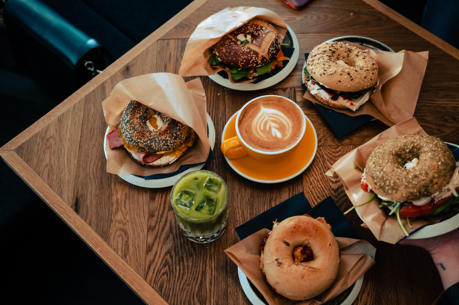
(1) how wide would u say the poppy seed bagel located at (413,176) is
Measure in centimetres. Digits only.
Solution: 12
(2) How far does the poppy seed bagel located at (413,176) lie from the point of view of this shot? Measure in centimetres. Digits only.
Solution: 55
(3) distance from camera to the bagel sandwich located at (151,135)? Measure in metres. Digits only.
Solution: 0.68
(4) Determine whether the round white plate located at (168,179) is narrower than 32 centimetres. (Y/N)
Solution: Y
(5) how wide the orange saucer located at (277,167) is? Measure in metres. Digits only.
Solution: 0.15
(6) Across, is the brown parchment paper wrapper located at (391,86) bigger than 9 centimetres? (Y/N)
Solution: Y
